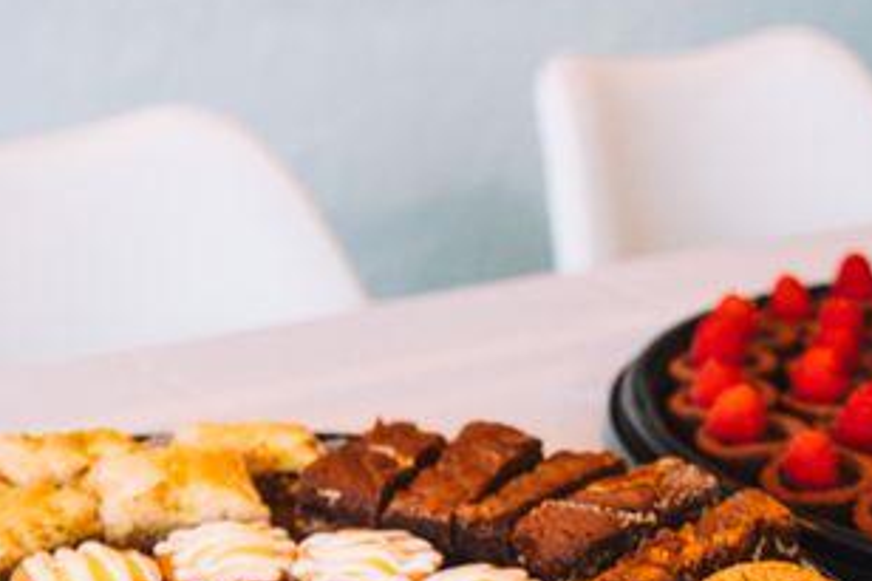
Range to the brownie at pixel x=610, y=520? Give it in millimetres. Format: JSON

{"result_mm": 648}

